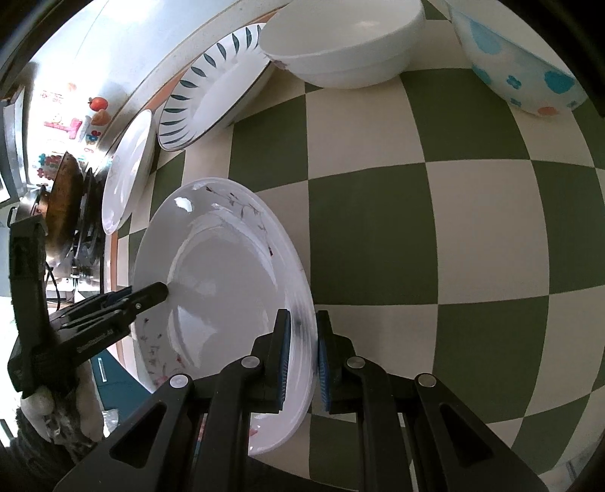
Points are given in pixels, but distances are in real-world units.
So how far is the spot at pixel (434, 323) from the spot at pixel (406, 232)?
5.1 cm

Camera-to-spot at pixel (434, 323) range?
10.5 cm

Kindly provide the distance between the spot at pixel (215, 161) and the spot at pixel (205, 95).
11.6 cm

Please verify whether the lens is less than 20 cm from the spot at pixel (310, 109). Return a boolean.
true

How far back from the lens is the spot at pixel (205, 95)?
21.9 cm

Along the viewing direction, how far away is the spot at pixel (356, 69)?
9.6 cm

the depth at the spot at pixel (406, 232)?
11.6 cm

